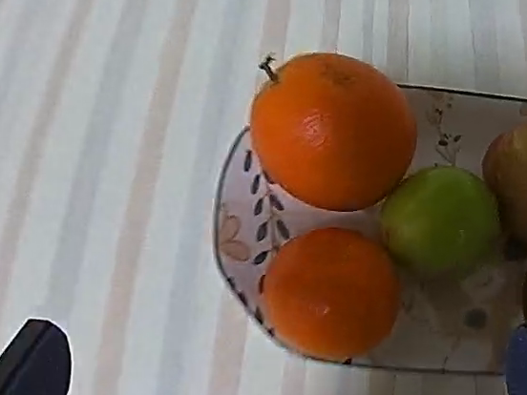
From where the picture was taken, the patterned fruit plate is about 29.5 centimeters away.
Out of the striped cloth @ (x=33, y=112) and the orange @ (x=330, y=129), the one further from the camera is the striped cloth.
distance from the patterned fruit plate @ (x=453, y=322) to the striped cloth @ (x=33, y=112) is roughly 29.4 centimeters
